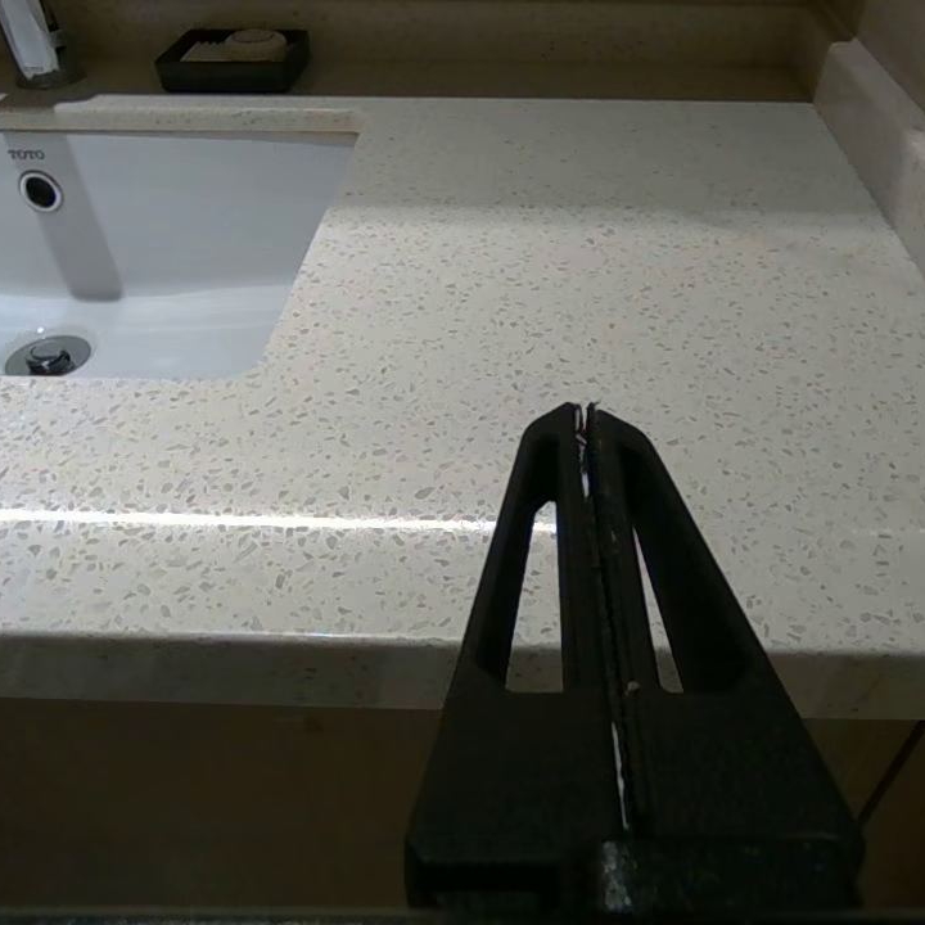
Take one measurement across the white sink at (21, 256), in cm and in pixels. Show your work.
Real size ≈ 13.7 cm
Endpoints: (21, 346), (23, 134)
Apparent size = √((23 − 21)² + (346 − 134)²) = 212 px
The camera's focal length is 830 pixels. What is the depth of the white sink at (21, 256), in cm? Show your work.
Depth = focal length × real size ÷ apparent size = 830 × 13.7 ÷ 212 = 53.6 cm
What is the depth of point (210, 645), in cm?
23.2
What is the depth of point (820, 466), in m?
0.28
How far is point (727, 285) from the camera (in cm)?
36.2
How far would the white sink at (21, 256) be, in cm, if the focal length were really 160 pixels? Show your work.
Depth = focal length × real size ÷ apparent size = 160 × 13.7 ÷ 212 = 10.3 cm
